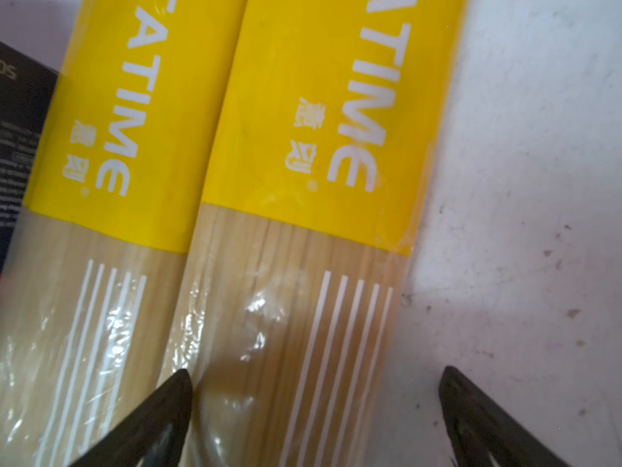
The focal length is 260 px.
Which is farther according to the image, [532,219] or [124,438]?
[532,219]

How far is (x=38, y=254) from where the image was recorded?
0.354ft

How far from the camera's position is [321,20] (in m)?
0.088

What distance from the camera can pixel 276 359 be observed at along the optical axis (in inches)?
3.32

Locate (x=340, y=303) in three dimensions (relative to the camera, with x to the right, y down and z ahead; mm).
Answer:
(9, 21, 84)

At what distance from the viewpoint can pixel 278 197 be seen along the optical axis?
0.086 m

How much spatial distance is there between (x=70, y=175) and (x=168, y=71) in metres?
0.056

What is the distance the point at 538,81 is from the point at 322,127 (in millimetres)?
85

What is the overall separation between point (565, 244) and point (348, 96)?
0.090m

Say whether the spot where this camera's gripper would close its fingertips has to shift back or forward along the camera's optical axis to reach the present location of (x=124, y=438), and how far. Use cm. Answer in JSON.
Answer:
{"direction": "back", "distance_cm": 3.0}

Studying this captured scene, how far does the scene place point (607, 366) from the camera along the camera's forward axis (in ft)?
0.286

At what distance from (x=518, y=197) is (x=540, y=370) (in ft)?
0.189

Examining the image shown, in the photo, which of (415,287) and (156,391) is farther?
(415,287)

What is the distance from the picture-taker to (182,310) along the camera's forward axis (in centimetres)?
9.4

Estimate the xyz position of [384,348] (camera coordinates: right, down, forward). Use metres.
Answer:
(0.025, 0.038, 0.091)

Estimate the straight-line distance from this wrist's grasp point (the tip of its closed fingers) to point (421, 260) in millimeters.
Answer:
60

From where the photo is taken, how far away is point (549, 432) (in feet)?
0.293

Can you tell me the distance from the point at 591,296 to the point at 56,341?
20.0 cm

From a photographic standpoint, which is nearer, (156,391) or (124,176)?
(156,391)

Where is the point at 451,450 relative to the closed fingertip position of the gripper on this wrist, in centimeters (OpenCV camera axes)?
(5.2, 2.4, 0.1)

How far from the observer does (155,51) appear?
0.102 m

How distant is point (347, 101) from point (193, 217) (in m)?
0.076

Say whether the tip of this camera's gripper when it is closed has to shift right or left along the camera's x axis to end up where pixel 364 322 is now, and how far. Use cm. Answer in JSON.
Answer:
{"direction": "right", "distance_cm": 1.8}

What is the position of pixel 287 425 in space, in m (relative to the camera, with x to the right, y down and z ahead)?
(-0.007, 0.057, 0.084)

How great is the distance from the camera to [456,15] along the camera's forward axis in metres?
0.091
